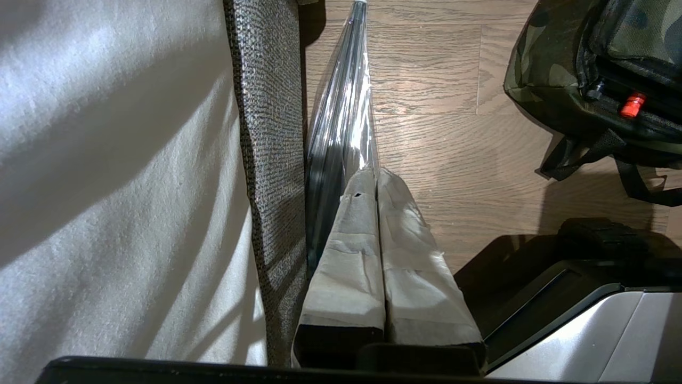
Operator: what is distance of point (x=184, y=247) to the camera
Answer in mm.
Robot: around 153 millimeters
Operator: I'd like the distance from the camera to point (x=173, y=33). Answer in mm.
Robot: around 148 millimeters
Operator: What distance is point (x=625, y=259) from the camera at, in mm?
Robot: around 406 millimeters
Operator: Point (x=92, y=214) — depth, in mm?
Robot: around 107 millimeters
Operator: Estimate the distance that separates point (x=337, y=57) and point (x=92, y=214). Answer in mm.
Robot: around 490 millimeters
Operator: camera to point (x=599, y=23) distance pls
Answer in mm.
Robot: around 362 millimeters
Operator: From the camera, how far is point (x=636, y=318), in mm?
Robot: around 317 millimeters
